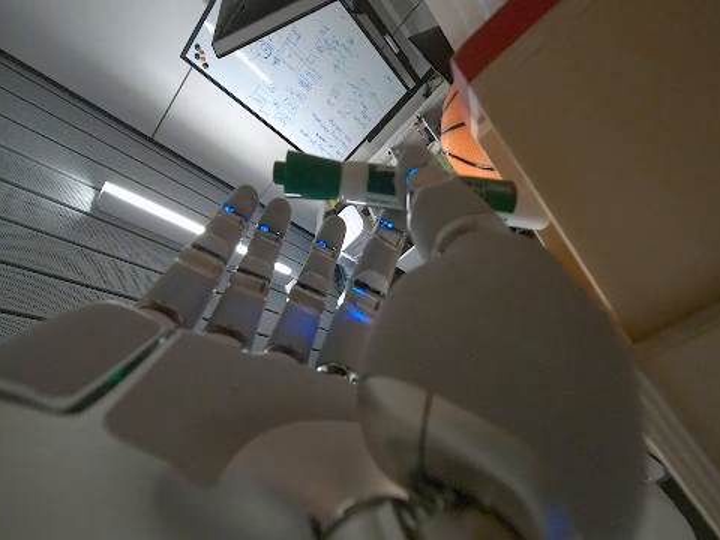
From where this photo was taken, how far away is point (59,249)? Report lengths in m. 1.386
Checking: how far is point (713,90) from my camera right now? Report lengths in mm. 85
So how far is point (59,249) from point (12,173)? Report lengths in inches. 15.4
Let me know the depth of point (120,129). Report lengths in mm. 2030
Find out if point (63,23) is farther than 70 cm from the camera Yes
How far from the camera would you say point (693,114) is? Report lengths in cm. 8.7
